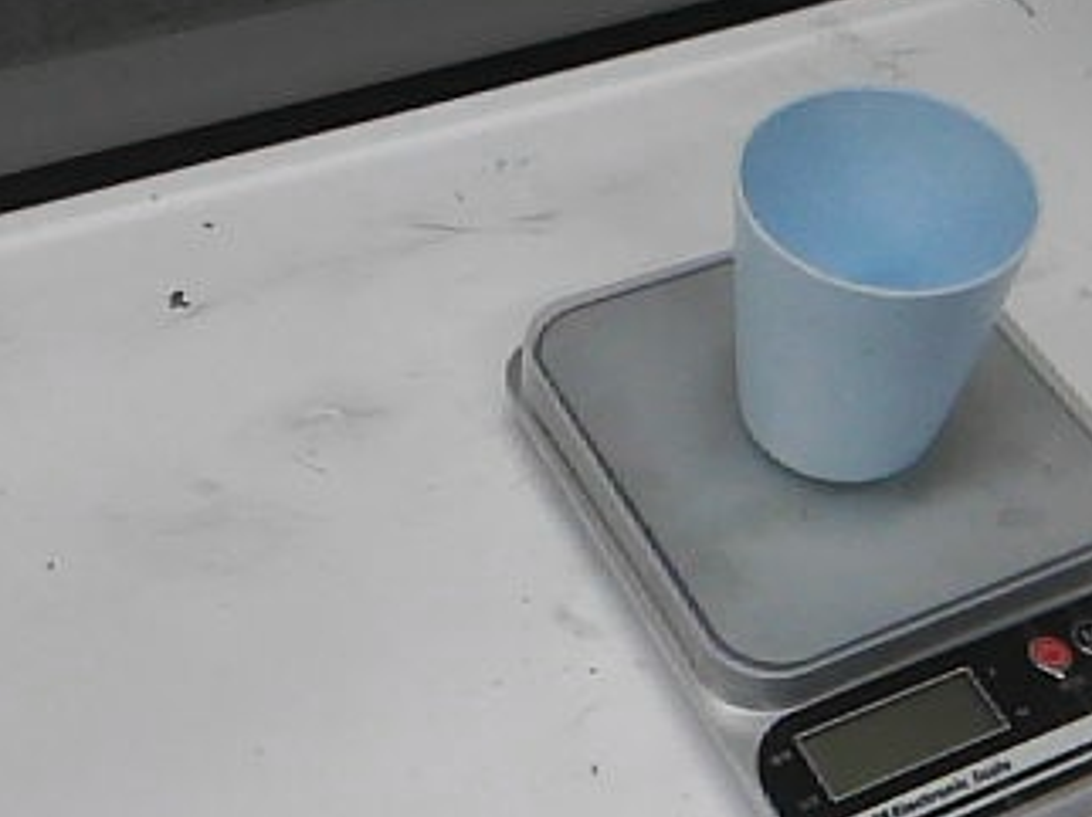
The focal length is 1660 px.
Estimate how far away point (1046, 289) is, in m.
0.569
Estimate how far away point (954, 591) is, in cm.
44.1
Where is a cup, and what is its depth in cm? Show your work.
Pixel: (883, 201)
Edges: (873, 480), (892, 91)
Apparent size = sqrt((892 - 873)**2 + (480 - 91)**2) = 389 px
True size ~ 10.0 cm
Depth = focal length * true size / apparent size = 1660 * 10.0 / 389 = 42.7 cm
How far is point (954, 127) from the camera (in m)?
0.424
